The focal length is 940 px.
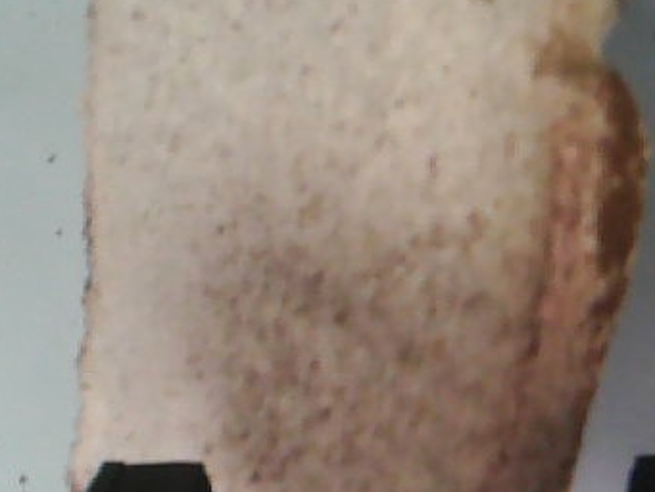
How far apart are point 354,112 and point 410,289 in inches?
0.97

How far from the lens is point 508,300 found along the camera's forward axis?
0.348 ft

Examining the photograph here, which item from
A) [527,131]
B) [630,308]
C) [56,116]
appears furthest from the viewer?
[56,116]

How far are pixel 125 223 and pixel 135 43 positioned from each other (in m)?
0.030

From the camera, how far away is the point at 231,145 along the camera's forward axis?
142mm

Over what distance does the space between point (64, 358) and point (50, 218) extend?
2.9 centimetres

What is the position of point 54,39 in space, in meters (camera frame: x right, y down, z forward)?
(-0.054, -0.041, 0.194)

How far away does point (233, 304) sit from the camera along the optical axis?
14.2cm

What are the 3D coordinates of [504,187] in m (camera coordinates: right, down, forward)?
(0.020, -0.007, 0.106)

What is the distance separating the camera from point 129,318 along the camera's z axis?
162 mm

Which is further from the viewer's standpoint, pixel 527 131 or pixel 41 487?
pixel 41 487

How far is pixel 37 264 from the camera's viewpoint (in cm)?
20.5

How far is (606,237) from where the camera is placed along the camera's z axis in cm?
10.2

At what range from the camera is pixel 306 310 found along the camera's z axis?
13.0 cm

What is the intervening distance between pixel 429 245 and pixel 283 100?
3.3 cm

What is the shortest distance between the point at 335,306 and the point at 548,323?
32mm

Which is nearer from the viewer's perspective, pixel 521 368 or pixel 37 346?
pixel 521 368

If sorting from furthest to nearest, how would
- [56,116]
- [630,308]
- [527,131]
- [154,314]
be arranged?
[56,116] → [154,314] → [630,308] → [527,131]

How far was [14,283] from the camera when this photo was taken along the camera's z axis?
8.29 inches

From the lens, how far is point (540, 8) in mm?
102

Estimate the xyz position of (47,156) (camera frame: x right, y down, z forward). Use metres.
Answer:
(-0.057, -0.018, 0.200)
